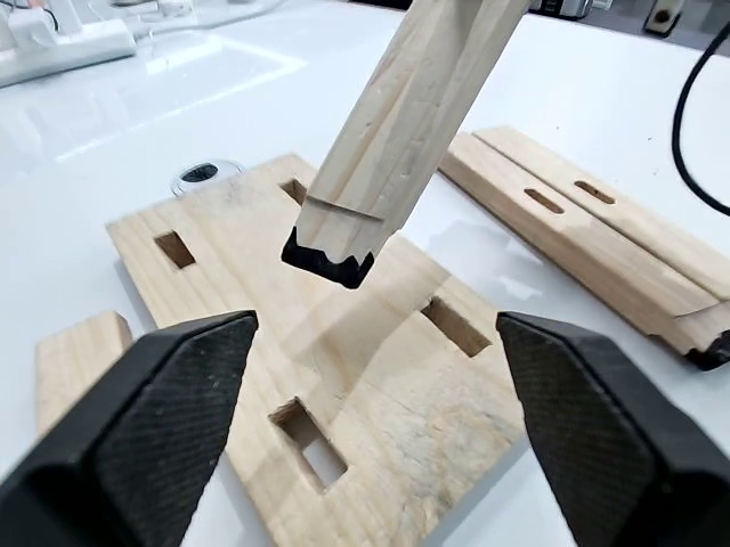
Let me know the depth of the spot at pixel x=155, y=238. Answer in cm. Reply in plain English.

20.4 cm.

How far off is the seat board at x=229, y=285 from whoever took this picture? Answer in cm. Reply in plain English.

The seat board at x=229, y=285 sits about 17.9 cm away.

distance from camera to the spot at pixel x=591, y=235? Answer in cm. Reply in plain English.

It's about 20.7 cm away.

Tell me which of the spot at pixel x=507, y=148 and the spot at pixel x=403, y=312 is more distant from the lens. Reply in plain English.

Looks like the spot at pixel x=507, y=148.

Give the depth of the spot at pixel x=541, y=366 relative to the camera. Answer in cm. Reply in plain English.

7.5 cm from the camera.

How much further from the camera does the spot at pixel x=514, y=196 appear to be than the spot at pixel x=201, y=348? Answer in cm. Reply in plain English.

The spot at pixel x=514, y=196 sits 16.1 cm further back.

